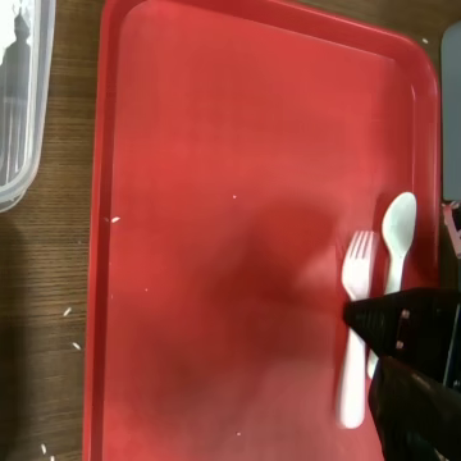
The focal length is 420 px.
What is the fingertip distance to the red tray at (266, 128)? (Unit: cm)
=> Distance from the claw tips to the red tray at (266, 128) is estimated at 25.8 cm.
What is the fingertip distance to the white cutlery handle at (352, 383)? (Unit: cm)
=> Distance from the claw tips to the white cutlery handle at (352, 383) is estimated at 28.9 cm.
